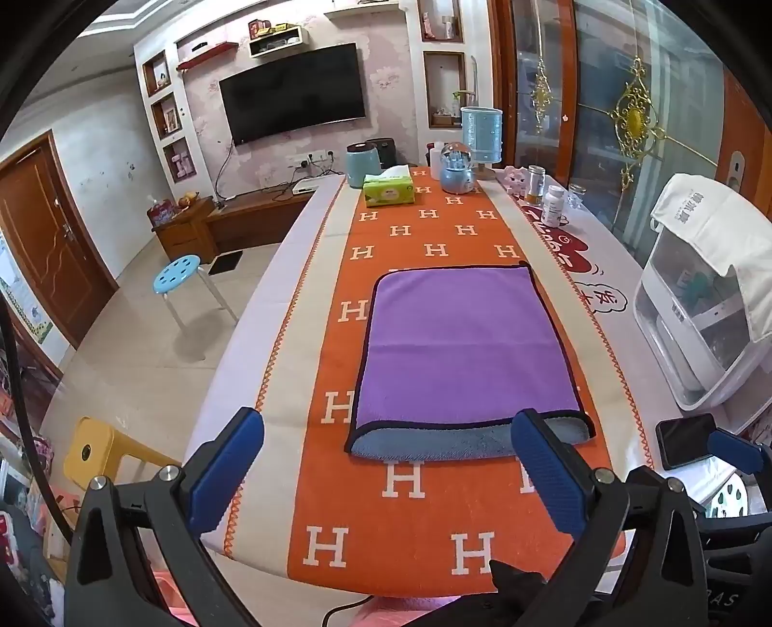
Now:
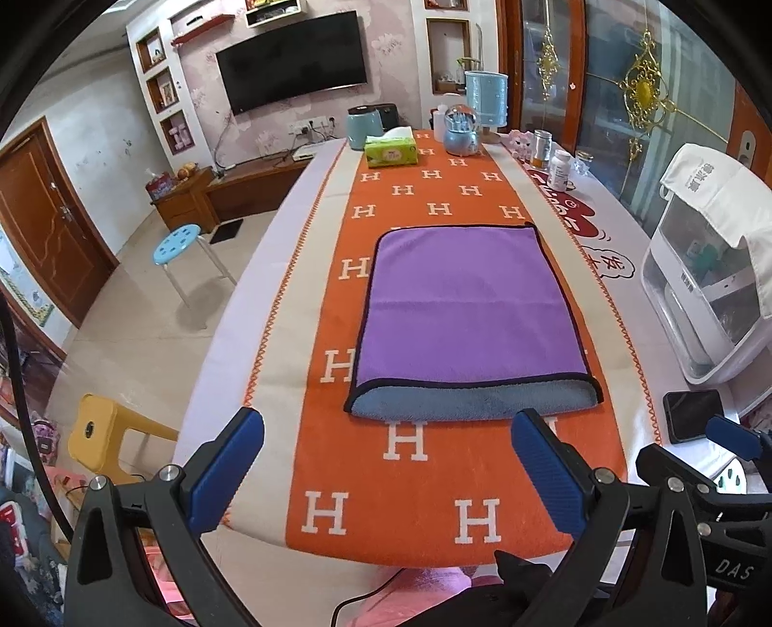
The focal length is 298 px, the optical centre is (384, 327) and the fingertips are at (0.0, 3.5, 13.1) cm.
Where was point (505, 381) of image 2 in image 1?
[499, 421]
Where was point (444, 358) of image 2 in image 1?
[440, 399]
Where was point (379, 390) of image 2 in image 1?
[378, 431]
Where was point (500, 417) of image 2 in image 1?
[495, 455]
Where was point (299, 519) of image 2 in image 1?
[300, 552]
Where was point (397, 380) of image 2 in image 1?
[395, 422]
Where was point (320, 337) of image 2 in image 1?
[320, 379]
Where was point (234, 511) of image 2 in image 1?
[236, 544]
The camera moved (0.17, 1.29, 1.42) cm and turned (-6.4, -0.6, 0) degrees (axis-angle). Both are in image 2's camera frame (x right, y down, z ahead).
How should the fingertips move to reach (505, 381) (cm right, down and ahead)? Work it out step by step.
Same point in image 1: (499, 421)
Lens distortion: small
With the camera's turn undone = (499, 421) rotated by (6.4, 0.6, 0) degrees = (499, 386)
Disparity in x = 499 - 505 = -6 px, too small to triangulate
Depth ≈ 30.6 cm
Right of the camera ≈ 13.4 cm
Down from the camera ≈ 6.0 cm
Offset = (right, down, depth) - fingertips = (13.4, 6.0, 30.6) - (0.0, 3.5, 13.1) = (13.4, 2.5, 17.5) cm
Between the fingers? no
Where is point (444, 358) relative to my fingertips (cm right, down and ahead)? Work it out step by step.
Same point in image 1: (440, 399)
Lens distortion: small
With the camera's turn undone = (440, 399) rotated by (6.4, 0.6, 0) degrees = (442, 365)
Disparity in y = 365 - 358 = 7 px, too small to triangulate
Depth ≈ 34.3 cm
Right of the camera = (x - centre x) · depth / focal length = (444 - 384) · 34.3 / 298 = 6.9 cm
Down from the camera = (y - centre y) · depth / focal length = (358 - 327) · 34.3 / 298 = 3.6 cm
Offset = (right, down, depth) - fingertips = (6.9, 3.6, 34.3) - (0.0, 3.5, 13.1) = (6.9, 0.1, 21.2) cm
Between the fingers? no
